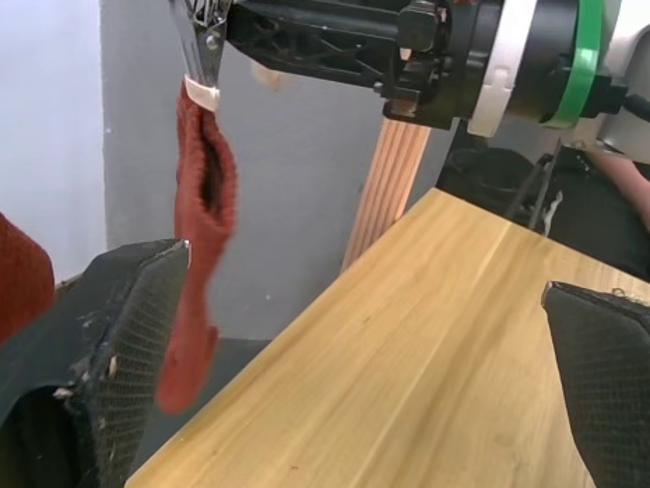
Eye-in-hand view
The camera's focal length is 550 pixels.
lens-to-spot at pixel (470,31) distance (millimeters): 183
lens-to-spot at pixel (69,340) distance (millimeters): 65
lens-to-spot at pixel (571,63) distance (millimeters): 184
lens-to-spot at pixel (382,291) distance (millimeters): 479
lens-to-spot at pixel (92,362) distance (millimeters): 62
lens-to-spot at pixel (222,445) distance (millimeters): 333
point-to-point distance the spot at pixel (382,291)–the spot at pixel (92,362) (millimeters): 425
